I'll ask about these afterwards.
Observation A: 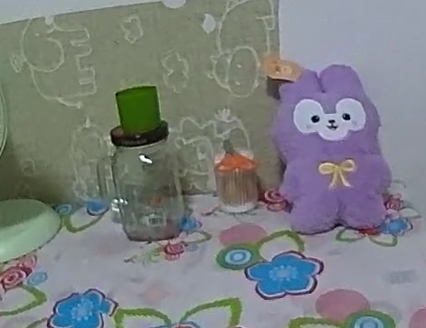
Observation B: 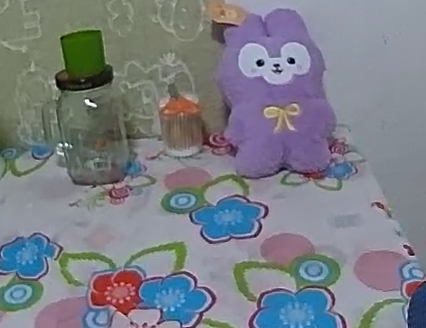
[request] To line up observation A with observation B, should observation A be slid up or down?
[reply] up
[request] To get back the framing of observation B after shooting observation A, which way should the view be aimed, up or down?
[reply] down
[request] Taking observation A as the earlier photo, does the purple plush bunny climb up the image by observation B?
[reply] yes
